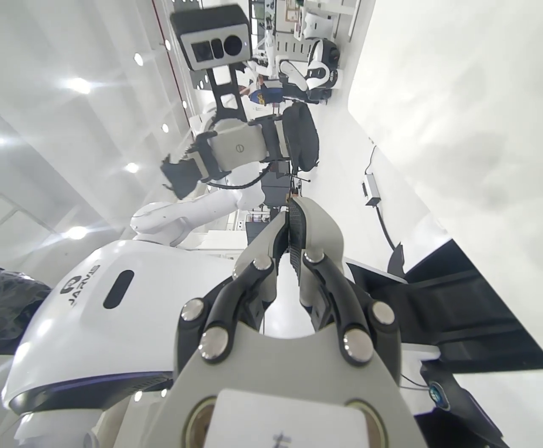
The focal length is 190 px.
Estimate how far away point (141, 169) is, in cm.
513.0
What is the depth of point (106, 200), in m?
4.259
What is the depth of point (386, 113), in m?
0.412
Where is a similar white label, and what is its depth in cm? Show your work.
Location: (289, 418)
Edge pixels: (211, 418), (365, 418)
Size in pixels = 365 - 211 = 154 px
Real size ≈ 3.7 cm
Distance from the camera = focal length * real size / size in pixels = 190 * 3.7 / 154 = 4.6 cm
